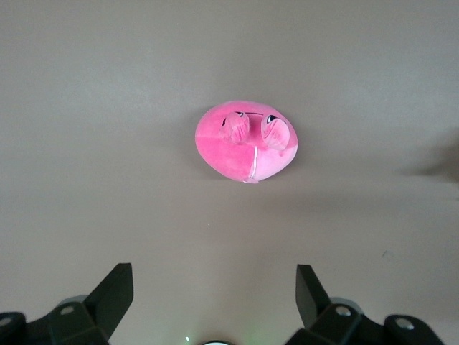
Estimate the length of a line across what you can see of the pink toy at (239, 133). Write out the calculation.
Actual size ≈ 16.4 cm
Edges: (214, 108), (278, 172)
Apparent size = √((278 − 214)² + (172 − 108)²) = 91 px
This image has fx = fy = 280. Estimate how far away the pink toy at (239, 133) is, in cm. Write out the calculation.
Depth = focal length × actual size / apparent size = 280 × 16.4 / 91 = 50.5 cm
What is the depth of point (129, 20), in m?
0.55
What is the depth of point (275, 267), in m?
0.65
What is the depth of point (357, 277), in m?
0.65
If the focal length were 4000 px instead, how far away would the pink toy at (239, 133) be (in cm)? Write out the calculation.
Depth = focal length × actual size / apparent size = 4000 × 16.4 / 91 = 720.9 cm
